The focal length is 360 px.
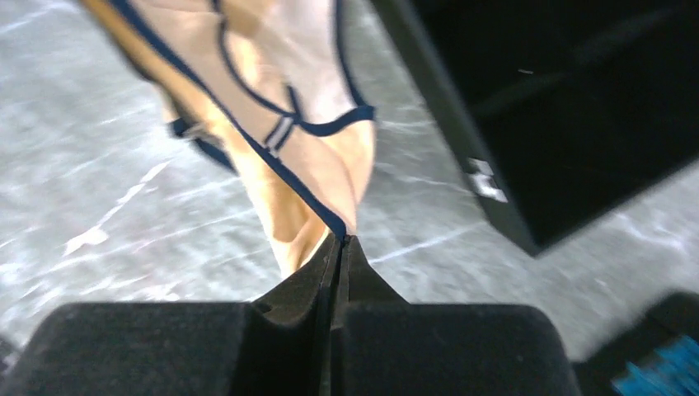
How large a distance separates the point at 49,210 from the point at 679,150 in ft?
1.532

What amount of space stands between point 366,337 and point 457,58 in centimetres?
27.5

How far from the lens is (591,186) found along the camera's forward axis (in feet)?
0.843

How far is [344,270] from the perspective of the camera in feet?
0.330

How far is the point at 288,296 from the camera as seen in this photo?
0.081 meters

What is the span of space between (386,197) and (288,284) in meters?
0.212

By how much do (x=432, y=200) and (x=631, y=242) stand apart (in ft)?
0.627

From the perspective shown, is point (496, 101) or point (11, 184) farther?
point (11, 184)

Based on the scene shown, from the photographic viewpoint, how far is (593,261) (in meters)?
0.323

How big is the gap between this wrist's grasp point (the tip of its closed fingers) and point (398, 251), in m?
0.169

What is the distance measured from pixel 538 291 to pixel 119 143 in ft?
1.242

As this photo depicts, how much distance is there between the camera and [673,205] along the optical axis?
31.4cm

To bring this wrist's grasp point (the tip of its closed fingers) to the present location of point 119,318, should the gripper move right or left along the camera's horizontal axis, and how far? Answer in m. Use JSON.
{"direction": "left", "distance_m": 0.016}

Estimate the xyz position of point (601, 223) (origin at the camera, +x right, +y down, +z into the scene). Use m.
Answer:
(0.217, 0.024, 0.314)

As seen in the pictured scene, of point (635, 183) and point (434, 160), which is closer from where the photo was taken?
point (635, 183)

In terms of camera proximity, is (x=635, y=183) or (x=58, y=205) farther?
(x=58, y=205)

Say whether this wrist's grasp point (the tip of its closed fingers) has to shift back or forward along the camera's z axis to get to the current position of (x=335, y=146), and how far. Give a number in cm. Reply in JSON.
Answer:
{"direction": "forward", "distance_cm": 12.8}

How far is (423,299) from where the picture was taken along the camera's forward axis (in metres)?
0.323

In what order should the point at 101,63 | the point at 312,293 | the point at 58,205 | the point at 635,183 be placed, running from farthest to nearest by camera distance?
1. the point at 58,205
2. the point at 101,63
3. the point at 635,183
4. the point at 312,293

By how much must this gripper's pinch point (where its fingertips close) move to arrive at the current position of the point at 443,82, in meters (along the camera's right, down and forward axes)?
(0.056, -0.084, 0.055)

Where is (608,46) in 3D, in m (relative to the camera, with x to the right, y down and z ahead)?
(0.168, -0.100, 0.236)

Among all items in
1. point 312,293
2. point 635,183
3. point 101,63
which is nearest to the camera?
point 312,293

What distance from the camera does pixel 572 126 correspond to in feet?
0.881

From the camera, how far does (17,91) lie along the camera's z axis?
0.857 ft

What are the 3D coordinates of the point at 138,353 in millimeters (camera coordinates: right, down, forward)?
(-19, 13, 30)

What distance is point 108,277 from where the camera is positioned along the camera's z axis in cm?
30.1

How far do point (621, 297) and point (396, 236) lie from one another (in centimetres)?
22.6
